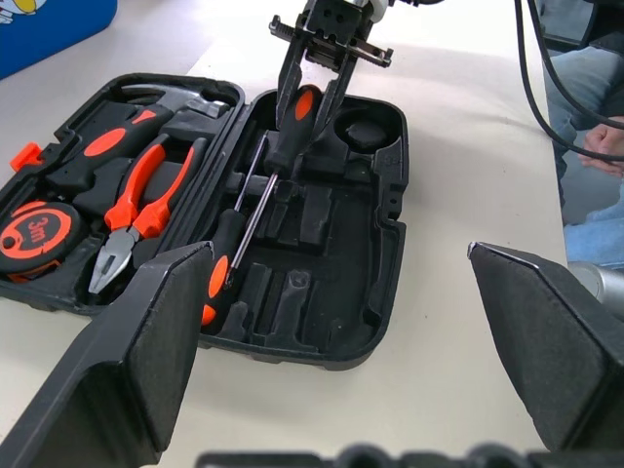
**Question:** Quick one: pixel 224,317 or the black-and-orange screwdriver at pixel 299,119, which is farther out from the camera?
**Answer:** the black-and-orange screwdriver at pixel 299,119

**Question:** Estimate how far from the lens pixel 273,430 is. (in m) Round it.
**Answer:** 0.21 m

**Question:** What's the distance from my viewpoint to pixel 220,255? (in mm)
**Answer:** 250 mm

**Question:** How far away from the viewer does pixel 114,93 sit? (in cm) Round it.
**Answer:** 36 cm

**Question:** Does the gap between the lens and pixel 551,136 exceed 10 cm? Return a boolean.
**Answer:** true

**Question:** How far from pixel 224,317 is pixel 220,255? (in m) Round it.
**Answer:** 0.04 m

